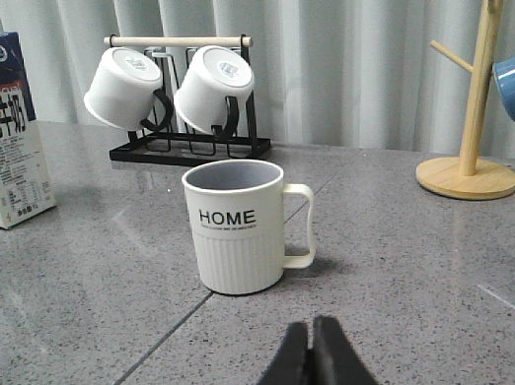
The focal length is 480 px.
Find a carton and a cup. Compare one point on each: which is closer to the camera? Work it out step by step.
Carton: pixel (27, 196), depth ~ 55.2 cm
Cup: pixel (233, 196), depth ~ 36.7 cm
Comparison: 36.7 < 55.2
Closer to the camera: cup
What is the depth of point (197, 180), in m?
0.413
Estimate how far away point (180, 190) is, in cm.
64.0
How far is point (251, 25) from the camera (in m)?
0.792
